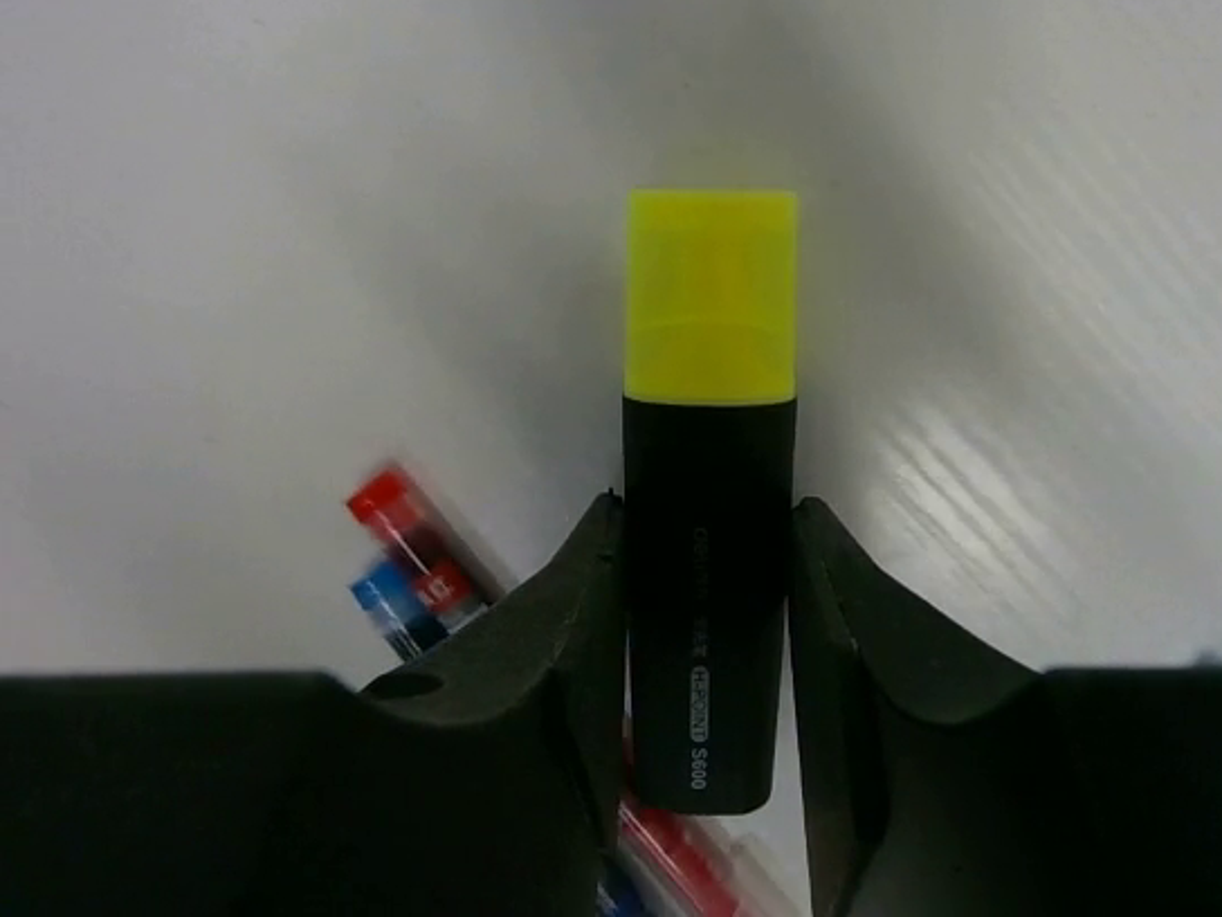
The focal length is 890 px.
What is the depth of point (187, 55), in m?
0.140
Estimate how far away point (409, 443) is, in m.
0.151
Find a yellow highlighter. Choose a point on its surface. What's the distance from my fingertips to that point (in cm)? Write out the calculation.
Where the fingertips would meet: pixel (711, 517), depth ≈ 14.9 cm
Yellow highlighter: pixel (708, 378), depth ≈ 13.1 cm
Ahead = object depth − fingertip depth = 13.1 − 14.9 = -1.8 cm
Right of the fingertips ≈ 0.0 cm
Down from the fingertips ≈ -2.3 cm
Total distance = √(ahead² + right² + down²) = √((-1.8)² + 0.0² + (-2.3)²) = 2.9 cm
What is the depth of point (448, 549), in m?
0.154
